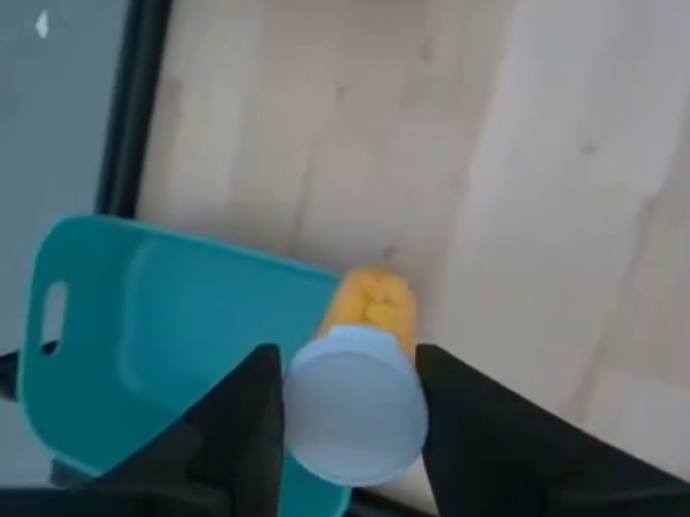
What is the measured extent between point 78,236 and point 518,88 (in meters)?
0.258

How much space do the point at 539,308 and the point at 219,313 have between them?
7.63 inches

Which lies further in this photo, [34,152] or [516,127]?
[34,152]

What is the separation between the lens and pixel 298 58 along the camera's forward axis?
1.123 feet

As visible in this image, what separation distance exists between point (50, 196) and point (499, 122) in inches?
54.32

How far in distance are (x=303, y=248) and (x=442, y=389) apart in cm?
26.5

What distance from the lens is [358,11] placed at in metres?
0.332

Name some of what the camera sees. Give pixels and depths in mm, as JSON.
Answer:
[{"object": "teal bin", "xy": [155, 349], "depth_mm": 378}]

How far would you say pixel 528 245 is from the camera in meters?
0.317

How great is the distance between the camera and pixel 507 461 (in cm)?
6.9

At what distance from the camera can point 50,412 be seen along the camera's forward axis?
32.5 centimetres

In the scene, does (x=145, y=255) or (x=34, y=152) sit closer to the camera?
(x=145, y=255)

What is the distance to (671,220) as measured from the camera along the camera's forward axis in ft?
0.981

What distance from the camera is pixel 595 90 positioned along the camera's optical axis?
0.997 feet

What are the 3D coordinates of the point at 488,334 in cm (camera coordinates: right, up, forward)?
(8.0, -4.3, 32.5)

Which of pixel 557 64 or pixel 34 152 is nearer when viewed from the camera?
pixel 557 64

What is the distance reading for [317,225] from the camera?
1.136ft

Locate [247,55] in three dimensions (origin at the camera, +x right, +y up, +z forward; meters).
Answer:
(-0.061, 0.125, 0.350)
